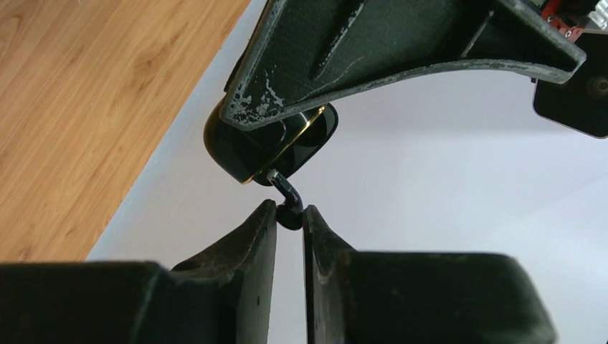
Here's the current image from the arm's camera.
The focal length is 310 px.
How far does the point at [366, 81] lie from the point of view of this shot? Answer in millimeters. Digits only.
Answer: 109
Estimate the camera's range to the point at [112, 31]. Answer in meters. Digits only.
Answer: 0.352
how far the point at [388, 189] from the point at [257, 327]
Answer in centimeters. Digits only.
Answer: 55.3
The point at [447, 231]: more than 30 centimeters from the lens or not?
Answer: yep
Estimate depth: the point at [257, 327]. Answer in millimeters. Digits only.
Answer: 87
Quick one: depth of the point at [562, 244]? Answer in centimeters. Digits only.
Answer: 60.2
